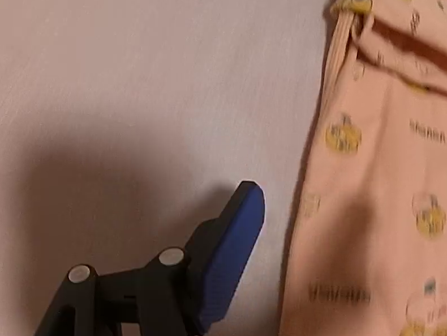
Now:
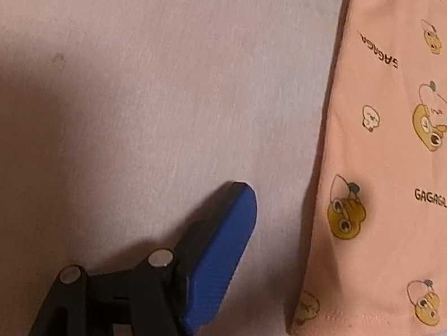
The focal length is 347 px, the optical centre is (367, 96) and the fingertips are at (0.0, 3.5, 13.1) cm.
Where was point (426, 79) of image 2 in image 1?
[418, 285]
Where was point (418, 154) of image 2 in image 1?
out of view
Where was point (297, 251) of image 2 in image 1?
out of view
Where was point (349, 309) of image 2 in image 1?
out of view
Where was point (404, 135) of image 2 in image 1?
out of view
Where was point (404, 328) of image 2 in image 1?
out of view
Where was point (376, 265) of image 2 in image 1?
out of view
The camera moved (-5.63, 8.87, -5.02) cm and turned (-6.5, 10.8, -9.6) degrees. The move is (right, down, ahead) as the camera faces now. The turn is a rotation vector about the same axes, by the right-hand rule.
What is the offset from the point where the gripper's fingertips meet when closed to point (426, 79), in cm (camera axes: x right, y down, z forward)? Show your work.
Match in image 1: (418, 285)
Lens distortion: too large to triangulate
Depth by eye ≈ 21.7 cm
Right of the camera = (x − centre x) × depth ÷ focal length = (426 − 367) × 21.7 ÷ 347 = 3.7 cm
Down from the camera = (y − centre y) × depth ÷ focal length = (79 − 96) × 21.7 ÷ 347 = -1.1 cm
From the fingertips = (right, down, depth) − fingertips = (3.7, -1.1, 21.7) − (0.0, 3.5, 13.1) = (3.7, -4.6, 8.6) cm
Between the fingers? no
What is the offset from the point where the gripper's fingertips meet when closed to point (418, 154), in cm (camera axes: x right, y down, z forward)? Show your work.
Match in image 1: out of view, so can't triangulate
Depth by eye ≈ 18.9 cm
Right of the camera = (x − centre x) × depth ÷ focal length = (418 − 367) × 18.9 ÷ 347 = 2.8 cm
Down from the camera = (y − centre y) × depth ÷ focal length = (154 − 96) × 18.9 ÷ 347 = 3.2 cm
From the fingertips = (right, down, depth) − fingertips = (2.8, 3.2, 18.9) − (0.0, 3.5, 13.1) = (2.8, -0.3, 5.8) cm
Between the fingers? no
